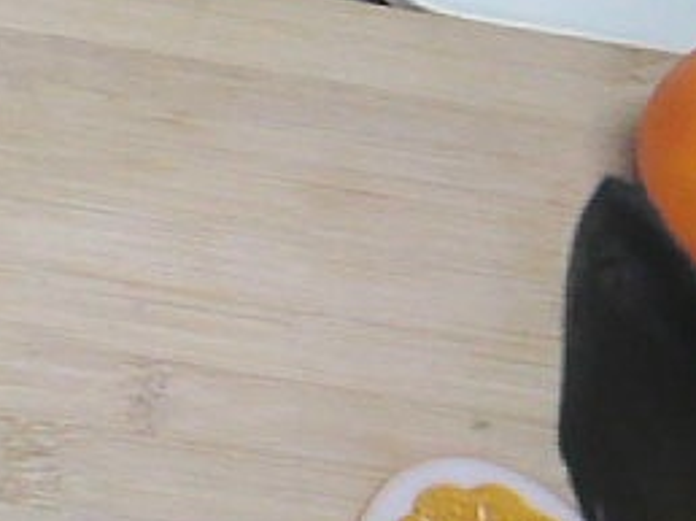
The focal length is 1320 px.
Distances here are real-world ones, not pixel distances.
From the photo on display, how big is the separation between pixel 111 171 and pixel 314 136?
0.057 metres

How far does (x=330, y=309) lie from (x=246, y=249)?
0.025 meters

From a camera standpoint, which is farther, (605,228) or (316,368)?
(316,368)

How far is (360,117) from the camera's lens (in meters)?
0.363

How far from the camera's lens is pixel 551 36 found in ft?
1.310

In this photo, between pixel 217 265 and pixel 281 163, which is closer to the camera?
pixel 217 265

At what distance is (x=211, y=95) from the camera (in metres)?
0.355

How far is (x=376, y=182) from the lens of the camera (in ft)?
1.155

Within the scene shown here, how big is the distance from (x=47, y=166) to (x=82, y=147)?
11mm

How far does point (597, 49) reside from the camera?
0.401 m

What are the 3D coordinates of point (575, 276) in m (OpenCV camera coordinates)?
(0.019, 0.001, 0.115)

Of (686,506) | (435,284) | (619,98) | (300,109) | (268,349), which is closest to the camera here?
(686,506)

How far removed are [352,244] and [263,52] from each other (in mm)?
65

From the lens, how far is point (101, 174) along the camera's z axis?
33.1 centimetres

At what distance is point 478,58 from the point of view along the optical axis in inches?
15.23

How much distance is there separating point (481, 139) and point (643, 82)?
59 mm

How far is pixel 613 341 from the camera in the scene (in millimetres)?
107

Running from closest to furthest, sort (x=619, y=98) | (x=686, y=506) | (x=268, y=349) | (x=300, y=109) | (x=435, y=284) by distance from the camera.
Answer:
(x=686, y=506), (x=268, y=349), (x=435, y=284), (x=300, y=109), (x=619, y=98)

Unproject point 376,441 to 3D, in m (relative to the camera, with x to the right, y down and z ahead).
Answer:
(0.006, 0.040, 0.310)

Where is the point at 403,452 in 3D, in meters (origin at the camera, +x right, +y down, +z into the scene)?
(0.012, 0.042, 0.310)

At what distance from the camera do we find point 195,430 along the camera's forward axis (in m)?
0.299

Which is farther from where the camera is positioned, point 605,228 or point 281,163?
point 281,163

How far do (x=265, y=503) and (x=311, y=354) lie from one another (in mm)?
38
